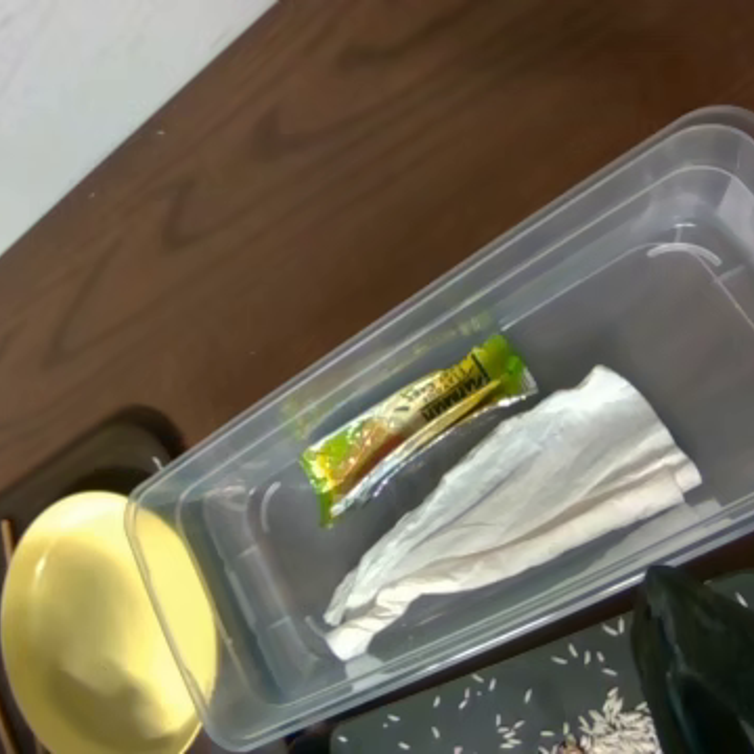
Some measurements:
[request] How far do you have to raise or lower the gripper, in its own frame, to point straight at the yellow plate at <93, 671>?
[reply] down by 31.4cm
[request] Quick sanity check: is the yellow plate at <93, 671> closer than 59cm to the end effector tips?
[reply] yes
